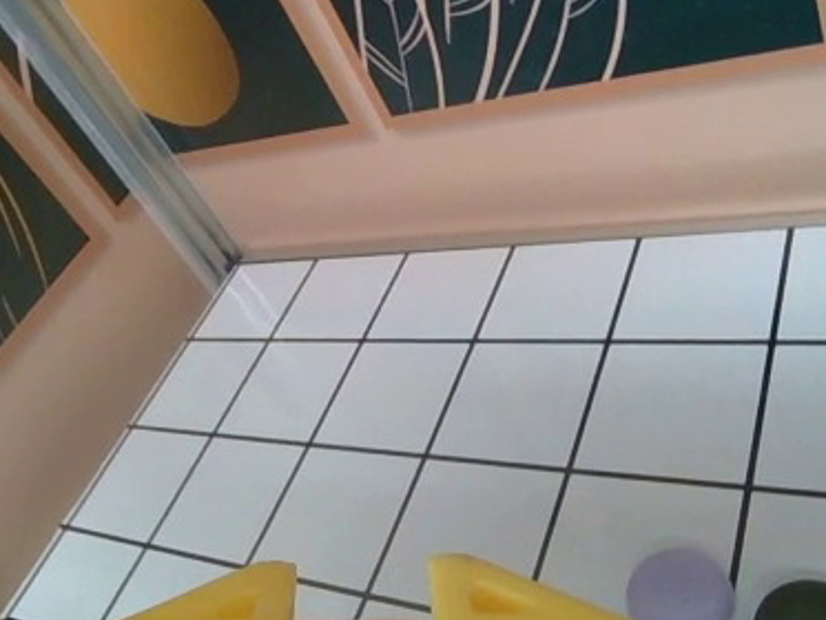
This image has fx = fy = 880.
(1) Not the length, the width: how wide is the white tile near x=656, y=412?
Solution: 4 in
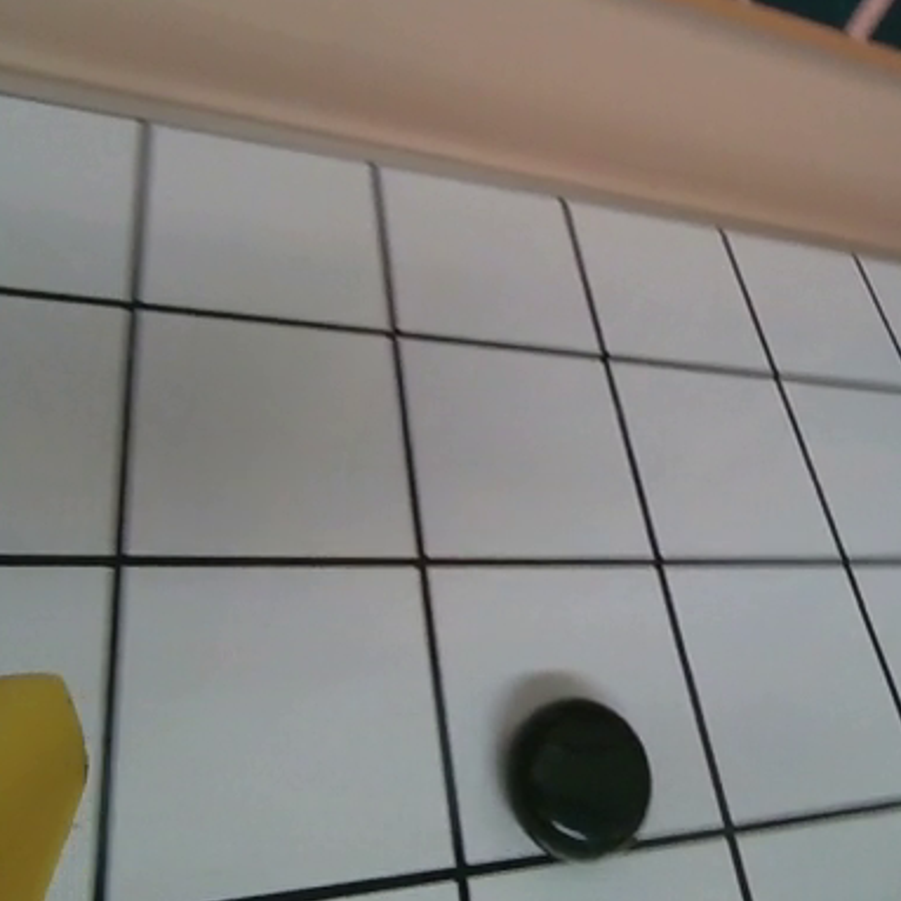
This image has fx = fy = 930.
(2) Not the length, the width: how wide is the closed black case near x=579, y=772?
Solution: 2 in
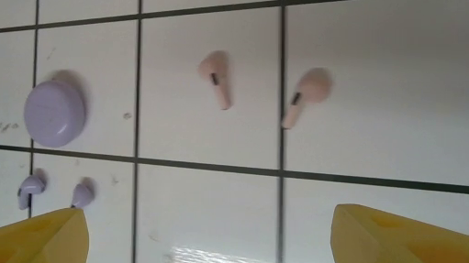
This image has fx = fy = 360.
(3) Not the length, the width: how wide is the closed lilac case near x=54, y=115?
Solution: 2 in
